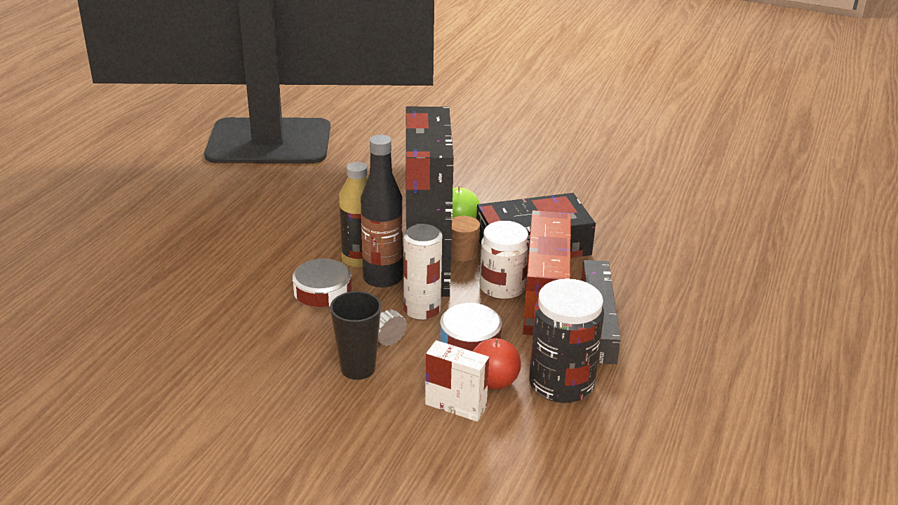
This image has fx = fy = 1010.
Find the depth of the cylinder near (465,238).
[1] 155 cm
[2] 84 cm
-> 1
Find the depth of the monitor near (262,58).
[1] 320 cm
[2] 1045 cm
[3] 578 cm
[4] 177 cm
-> 4
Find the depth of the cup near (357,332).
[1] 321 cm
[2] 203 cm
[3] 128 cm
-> 3
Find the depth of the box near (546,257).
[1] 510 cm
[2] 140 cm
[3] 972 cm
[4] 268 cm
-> 2
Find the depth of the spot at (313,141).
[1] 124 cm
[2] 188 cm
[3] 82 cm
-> 2
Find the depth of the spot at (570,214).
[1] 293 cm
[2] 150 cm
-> 2
